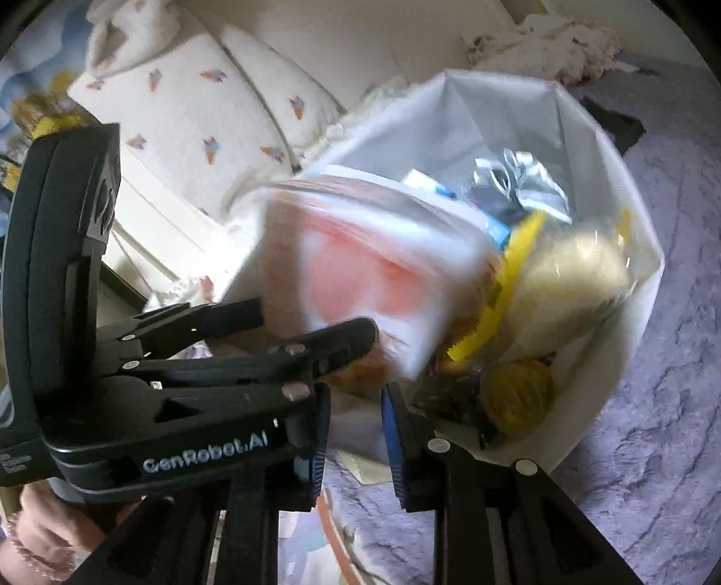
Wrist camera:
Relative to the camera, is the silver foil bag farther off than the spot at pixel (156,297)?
No
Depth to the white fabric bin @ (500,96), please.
Approximately 6.7 inches
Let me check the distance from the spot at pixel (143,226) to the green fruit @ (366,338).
I can't tell, because I don't see any green fruit.
